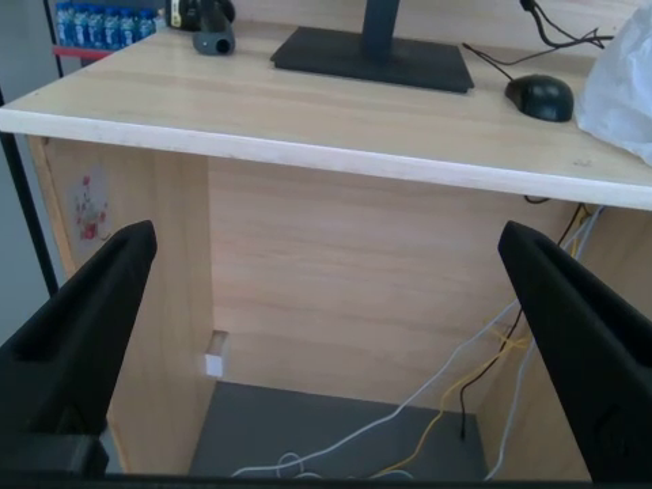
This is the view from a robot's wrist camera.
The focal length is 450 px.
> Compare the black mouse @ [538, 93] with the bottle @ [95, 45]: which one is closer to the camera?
the black mouse
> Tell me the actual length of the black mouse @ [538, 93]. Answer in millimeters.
approximately 69 mm
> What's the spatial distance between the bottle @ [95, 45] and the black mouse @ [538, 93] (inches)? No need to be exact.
approximately 54 in
